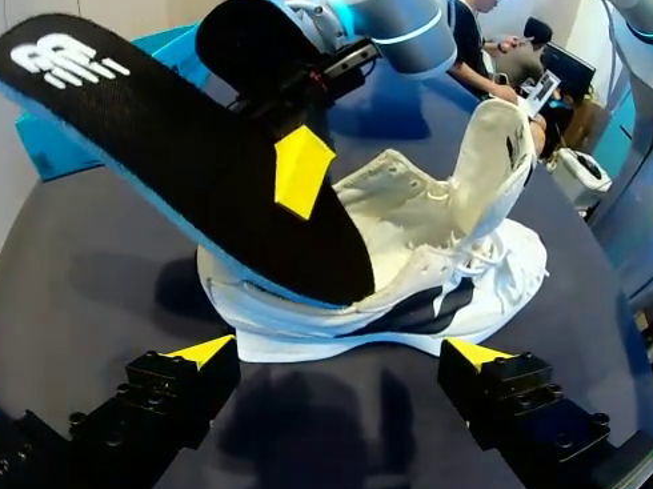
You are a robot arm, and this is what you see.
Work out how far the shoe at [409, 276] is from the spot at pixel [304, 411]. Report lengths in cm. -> 12.6 centimetres
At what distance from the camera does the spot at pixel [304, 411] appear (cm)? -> 17.7 centimetres
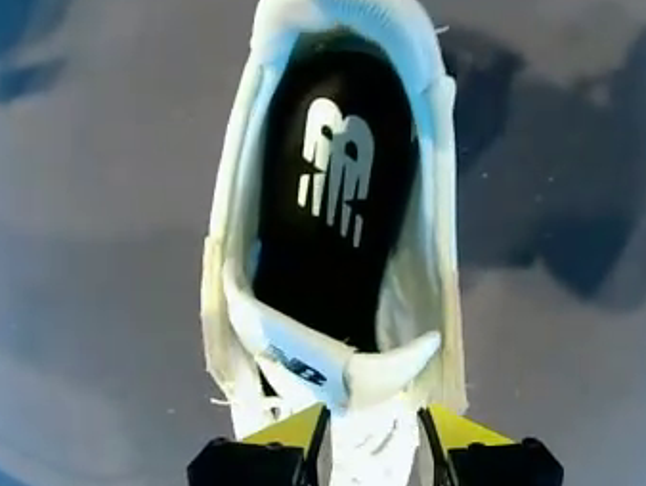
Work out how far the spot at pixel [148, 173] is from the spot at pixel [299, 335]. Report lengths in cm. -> 16.2 centimetres
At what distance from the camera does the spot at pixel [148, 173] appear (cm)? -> 21.5 centimetres
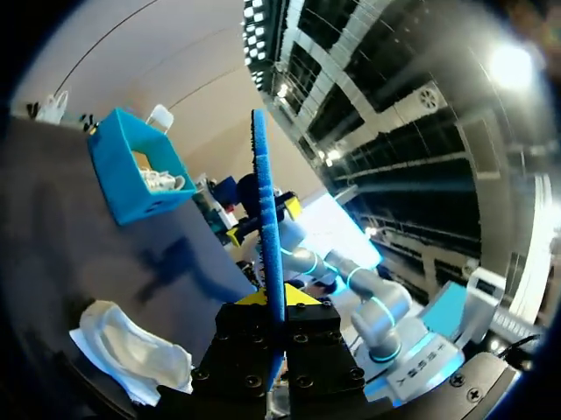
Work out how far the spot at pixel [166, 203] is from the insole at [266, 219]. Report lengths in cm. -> 55.1 centimetres
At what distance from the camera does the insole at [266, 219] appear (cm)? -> 7.8 centimetres
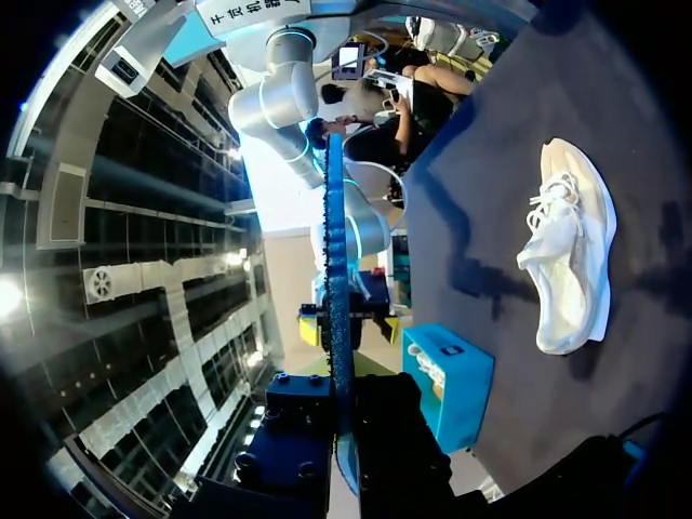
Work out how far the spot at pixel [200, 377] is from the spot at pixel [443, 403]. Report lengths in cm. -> 583.0 centimetres
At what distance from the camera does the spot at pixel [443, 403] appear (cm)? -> 41.7 centimetres
